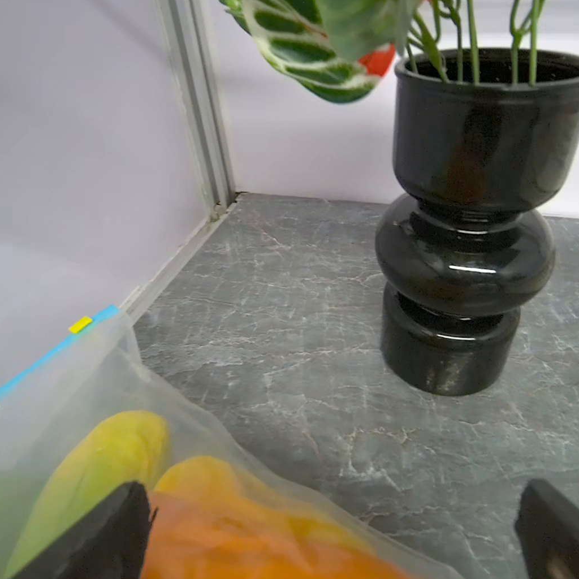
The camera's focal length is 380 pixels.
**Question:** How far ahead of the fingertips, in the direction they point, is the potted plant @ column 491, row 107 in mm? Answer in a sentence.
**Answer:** The approach depth from the fingertips to the potted plant @ column 491, row 107 is about 108 mm.

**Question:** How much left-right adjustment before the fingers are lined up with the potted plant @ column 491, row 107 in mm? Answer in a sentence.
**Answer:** The left-right offset of the potted plant @ column 491, row 107 with respect to the end effector is 68 mm right.

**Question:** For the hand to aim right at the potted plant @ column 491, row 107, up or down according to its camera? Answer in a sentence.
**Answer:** To face the potted plant @ column 491, row 107 head-on, the arm should shift in its camera frame up.

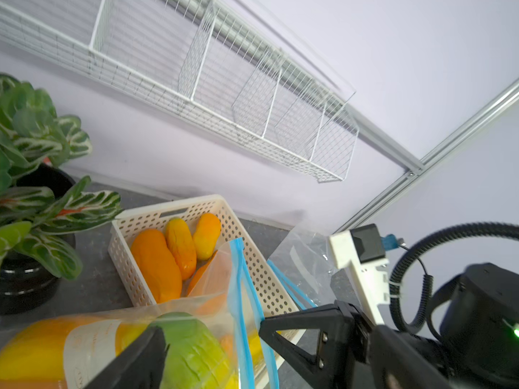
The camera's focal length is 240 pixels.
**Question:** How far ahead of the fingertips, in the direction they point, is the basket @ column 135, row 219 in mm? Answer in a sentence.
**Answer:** The approach depth from the fingertips to the basket @ column 135, row 219 is about 313 mm.

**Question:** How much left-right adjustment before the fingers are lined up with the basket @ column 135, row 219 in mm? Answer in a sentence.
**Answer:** The left-right offset of the basket @ column 135, row 219 with respect to the end effector is 228 mm left.

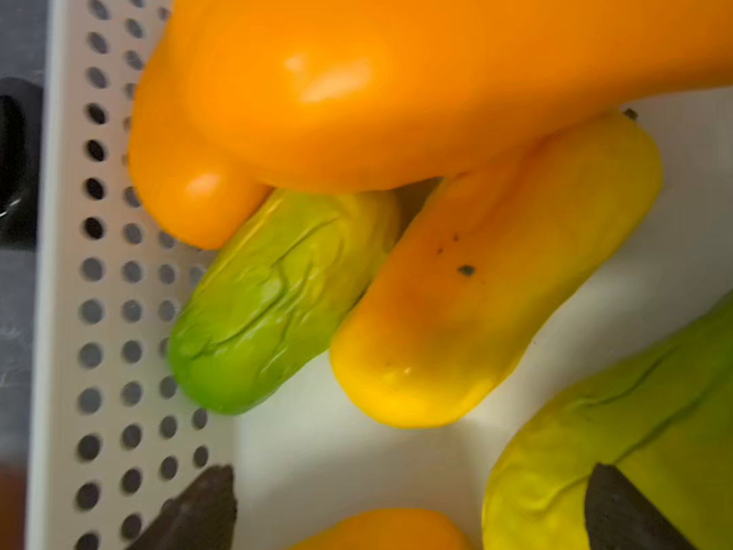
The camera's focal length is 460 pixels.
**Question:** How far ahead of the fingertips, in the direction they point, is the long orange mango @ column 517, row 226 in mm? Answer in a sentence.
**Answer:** The approach depth from the fingertips to the long orange mango @ column 517, row 226 is about 52 mm.

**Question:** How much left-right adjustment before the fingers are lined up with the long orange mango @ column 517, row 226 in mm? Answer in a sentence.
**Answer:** The left-right offset of the long orange mango @ column 517, row 226 with respect to the end effector is 30 mm right.

